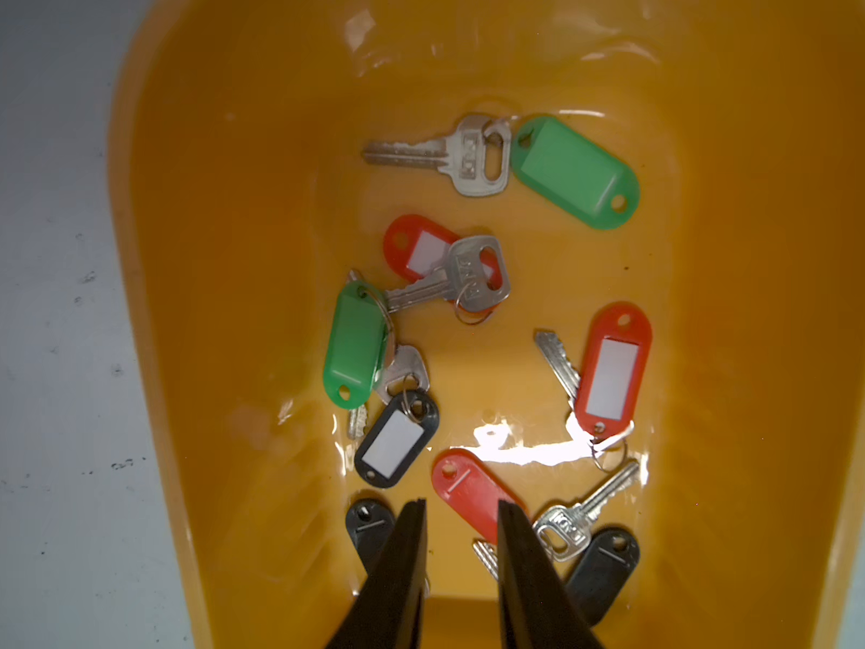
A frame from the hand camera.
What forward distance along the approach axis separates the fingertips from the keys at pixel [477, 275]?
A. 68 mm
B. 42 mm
A
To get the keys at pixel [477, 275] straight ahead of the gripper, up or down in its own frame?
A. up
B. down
A
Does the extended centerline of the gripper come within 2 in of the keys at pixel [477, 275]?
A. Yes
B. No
A
